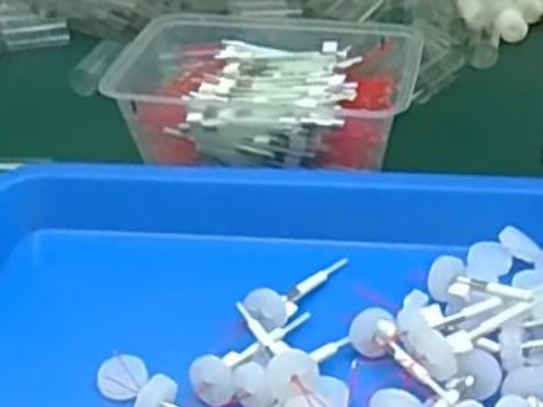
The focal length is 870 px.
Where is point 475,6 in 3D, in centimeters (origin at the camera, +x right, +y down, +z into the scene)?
(15.8, -15.1, 68.5)

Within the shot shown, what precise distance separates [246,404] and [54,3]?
451 mm

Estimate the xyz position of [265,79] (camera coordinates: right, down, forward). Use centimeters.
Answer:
(-0.4, -7.3, 52.5)

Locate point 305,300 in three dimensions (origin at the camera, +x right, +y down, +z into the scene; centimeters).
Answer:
(1.6, 4.6, 40.7)

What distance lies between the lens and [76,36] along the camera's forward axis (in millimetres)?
694

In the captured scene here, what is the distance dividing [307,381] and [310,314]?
2.45 inches

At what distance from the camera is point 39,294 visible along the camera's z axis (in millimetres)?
453

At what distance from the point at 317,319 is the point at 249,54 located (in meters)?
0.203

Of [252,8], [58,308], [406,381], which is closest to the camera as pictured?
[406,381]

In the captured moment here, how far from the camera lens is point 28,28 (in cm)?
69.2

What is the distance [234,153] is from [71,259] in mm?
107

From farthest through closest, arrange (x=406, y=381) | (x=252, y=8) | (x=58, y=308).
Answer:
(x=252, y=8) > (x=58, y=308) > (x=406, y=381)

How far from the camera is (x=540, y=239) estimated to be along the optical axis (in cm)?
43.3

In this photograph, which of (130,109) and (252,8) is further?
(252,8)

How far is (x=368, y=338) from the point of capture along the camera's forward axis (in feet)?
1.226

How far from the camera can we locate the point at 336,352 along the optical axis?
374 millimetres

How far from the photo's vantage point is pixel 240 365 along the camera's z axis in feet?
1.171

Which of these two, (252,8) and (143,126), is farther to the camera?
(252,8)

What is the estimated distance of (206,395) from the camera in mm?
355

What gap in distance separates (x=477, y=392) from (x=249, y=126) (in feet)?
0.672

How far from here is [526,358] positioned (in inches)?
14.09

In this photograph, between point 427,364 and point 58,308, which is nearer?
point 427,364
